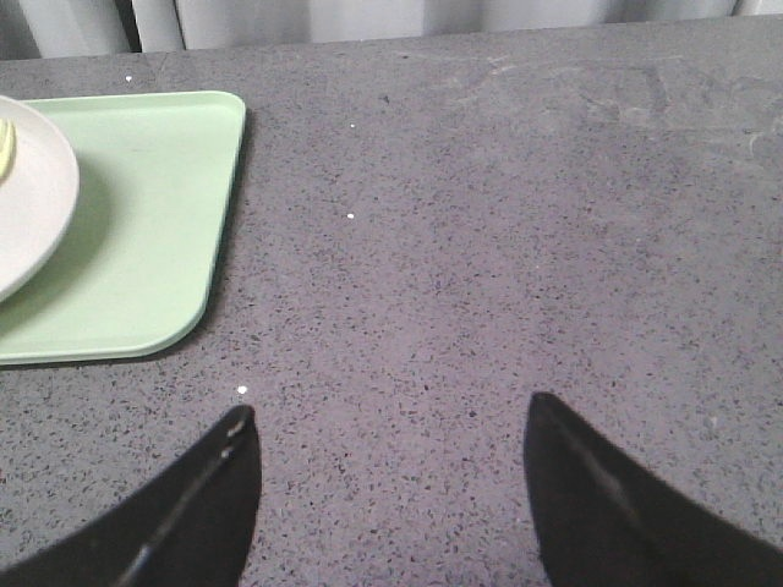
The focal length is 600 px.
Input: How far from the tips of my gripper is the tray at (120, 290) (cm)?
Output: roughly 29.0 cm
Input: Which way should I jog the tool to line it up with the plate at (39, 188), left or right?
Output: Left, I think.
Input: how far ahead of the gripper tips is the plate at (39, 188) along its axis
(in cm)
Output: Roughly 31.8 cm ahead of the tips.
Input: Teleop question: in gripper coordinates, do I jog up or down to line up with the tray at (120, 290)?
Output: It's down.
